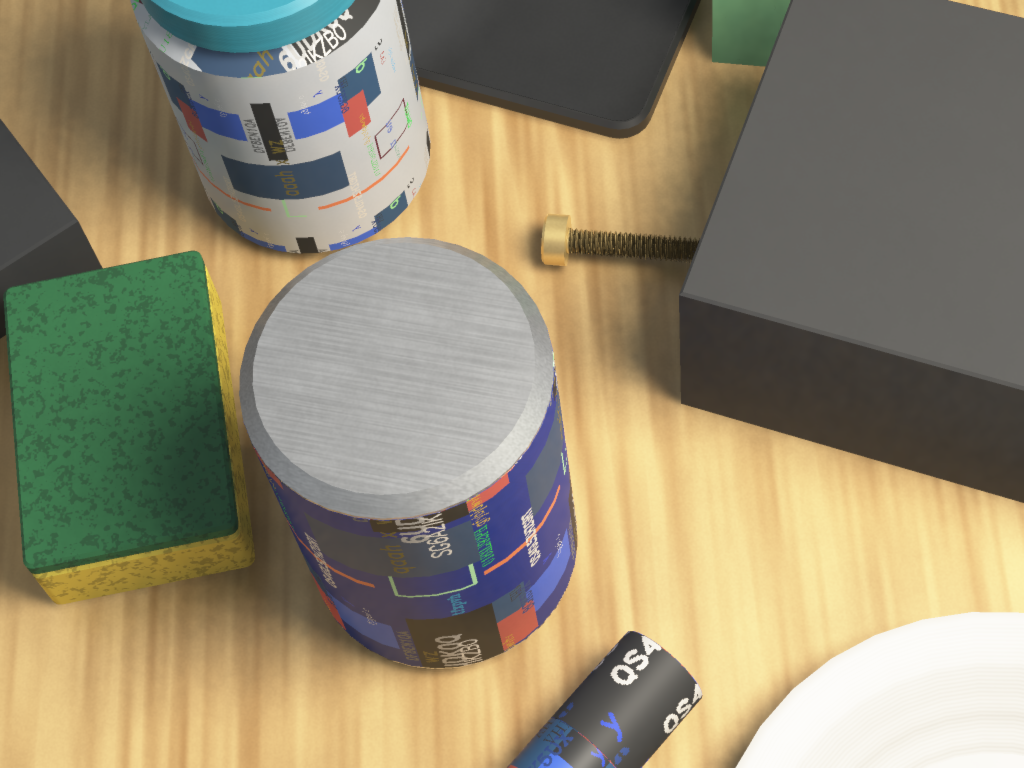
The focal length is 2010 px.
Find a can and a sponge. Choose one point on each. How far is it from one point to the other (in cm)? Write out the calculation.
Can: pixel (416, 447), depth ~ 45.5 cm
Sponge: pixel (125, 429), depth ~ 55.5 cm
Difference across the image ~ 8.5 cm
Depth difference = 55.5 - 45.5 = 10.0 cm
Straight-line distance = sqrt(difference across the image**2 + depth difference**2) = sqrt(8.5**2 + 10.0**2) = 13.1 cm
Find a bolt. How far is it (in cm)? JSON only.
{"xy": [606, 243], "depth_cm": 59.2}
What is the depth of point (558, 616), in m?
0.551
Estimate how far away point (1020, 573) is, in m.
0.545
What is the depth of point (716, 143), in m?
0.617
